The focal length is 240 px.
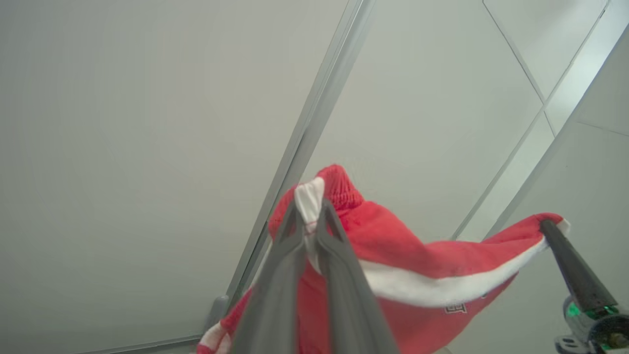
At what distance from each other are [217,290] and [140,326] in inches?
7.63

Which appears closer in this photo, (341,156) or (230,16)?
(230,16)

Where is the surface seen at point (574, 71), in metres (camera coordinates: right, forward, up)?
(1.051, 0.899, 0.467)

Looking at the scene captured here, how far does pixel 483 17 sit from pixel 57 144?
103.0 centimetres

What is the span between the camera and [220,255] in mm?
625

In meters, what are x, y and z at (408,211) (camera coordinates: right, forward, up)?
(0.329, 0.821, -0.080)

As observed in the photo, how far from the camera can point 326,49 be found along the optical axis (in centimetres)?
50.5

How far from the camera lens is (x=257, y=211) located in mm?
626

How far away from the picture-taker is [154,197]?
0.467 meters

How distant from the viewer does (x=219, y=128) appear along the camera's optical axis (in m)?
0.471

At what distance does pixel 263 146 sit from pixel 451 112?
651mm

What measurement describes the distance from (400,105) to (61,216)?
787 mm

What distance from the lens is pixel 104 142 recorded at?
38.4 cm

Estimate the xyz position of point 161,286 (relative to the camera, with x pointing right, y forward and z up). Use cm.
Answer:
(-35.8, 56.9, -23.7)

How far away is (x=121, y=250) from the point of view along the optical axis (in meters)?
0.478

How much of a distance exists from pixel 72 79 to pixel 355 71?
51.3 centimetres

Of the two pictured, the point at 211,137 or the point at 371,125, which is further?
the point at 371,125

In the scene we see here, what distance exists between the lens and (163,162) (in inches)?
17.54

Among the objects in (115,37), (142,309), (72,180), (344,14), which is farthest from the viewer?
(142,309)

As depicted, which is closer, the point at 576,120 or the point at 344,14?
the point at 344,14

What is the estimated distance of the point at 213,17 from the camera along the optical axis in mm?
382

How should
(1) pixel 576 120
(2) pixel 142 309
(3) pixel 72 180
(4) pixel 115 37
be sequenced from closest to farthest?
(4) pixel 115 37
(3) pixel 72 180
(2) pixel 142 309
(1) pixel 576 120

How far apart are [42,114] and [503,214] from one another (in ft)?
4.568
